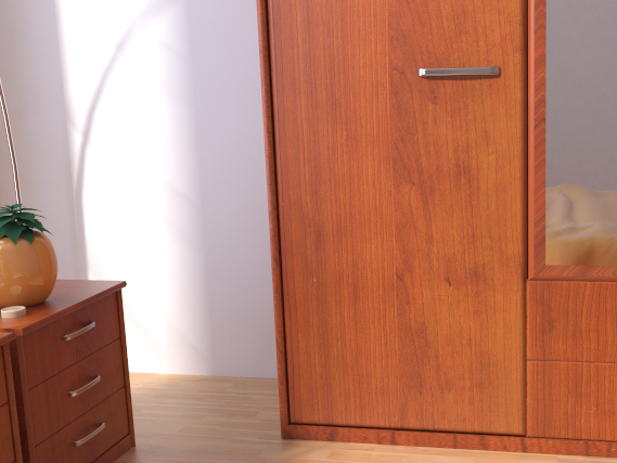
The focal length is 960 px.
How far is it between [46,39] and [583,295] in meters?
1.77

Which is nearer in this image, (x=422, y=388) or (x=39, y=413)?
(x=39, y=413)

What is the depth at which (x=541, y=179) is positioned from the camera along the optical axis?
2140 mm

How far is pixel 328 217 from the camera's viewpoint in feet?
7.57

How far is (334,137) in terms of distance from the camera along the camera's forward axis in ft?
7.44

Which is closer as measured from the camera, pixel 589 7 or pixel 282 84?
pixel 589 7

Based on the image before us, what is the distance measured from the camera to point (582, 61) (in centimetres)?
207

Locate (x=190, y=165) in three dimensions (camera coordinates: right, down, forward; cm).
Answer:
(-35, -19, 289)

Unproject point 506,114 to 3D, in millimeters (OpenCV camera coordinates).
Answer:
(445, -263, 2139)

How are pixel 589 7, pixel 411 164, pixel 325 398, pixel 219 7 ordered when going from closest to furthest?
pixel 589 7 < pixel 411 164 < pixel 325 398 < pixel 219 7

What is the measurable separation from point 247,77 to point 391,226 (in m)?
0.77

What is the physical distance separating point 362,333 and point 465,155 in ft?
1.64

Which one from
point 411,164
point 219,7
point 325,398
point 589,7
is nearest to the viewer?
point 589,7

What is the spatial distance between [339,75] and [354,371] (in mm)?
715

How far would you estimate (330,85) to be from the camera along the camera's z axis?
225 cm

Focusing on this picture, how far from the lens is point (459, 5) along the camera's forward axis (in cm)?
213

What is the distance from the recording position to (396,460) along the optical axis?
7.43 ft

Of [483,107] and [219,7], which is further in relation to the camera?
[219,7]

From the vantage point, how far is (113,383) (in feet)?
7.76

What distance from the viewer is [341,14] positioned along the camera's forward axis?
2.21m

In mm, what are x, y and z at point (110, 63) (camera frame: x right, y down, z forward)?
(-581, -494, 2910)

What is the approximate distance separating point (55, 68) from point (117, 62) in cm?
20

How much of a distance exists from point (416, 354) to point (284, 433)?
1.34 feet
